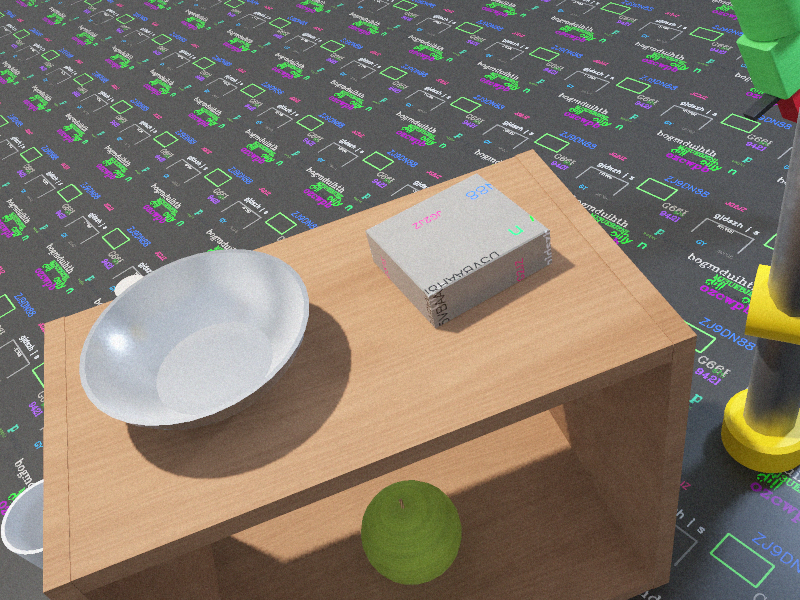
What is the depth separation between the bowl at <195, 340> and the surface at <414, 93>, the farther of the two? That's about 0.71 m.
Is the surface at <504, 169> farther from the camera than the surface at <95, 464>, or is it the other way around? The surface at <504, 169> is the farther one.
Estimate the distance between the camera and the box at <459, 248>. Roughly 0.46 m from the viewpoint.
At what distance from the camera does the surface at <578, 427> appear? Somewhere near 0.65 m.
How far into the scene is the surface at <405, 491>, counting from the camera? The camera is 0.62 m from the surface at <405, 491>.
